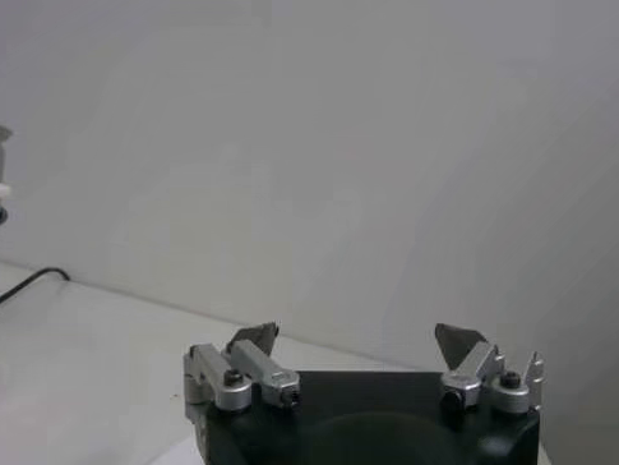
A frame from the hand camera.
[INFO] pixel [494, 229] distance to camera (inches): 21
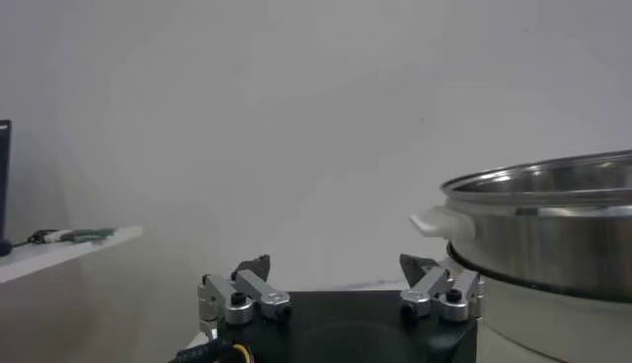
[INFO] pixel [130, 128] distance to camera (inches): 28
